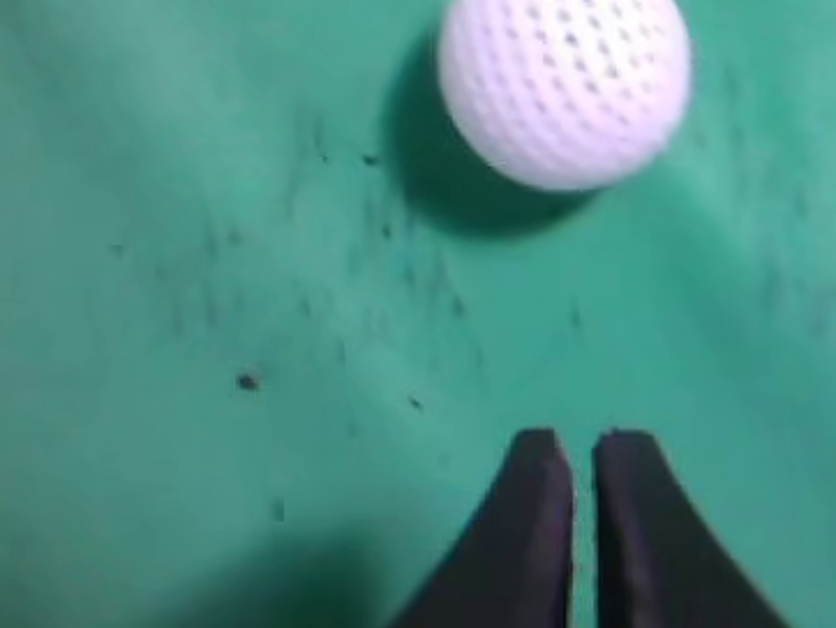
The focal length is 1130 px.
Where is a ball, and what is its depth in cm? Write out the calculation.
Position in the image: (566, 51)
Edges: (451, 117), (674, 5)
Size in pixels = √((674 − 451)² + (117 − 5)²) = 250 px
Physical size ≈ 4.1 cm
Depth = focal length × physical size ÷ size in pixels = 1130 × 4.1 ÷ 250 = 18.5 cm
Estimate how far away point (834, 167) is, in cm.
21.3
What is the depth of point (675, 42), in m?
0.19
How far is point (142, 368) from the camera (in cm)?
22.2
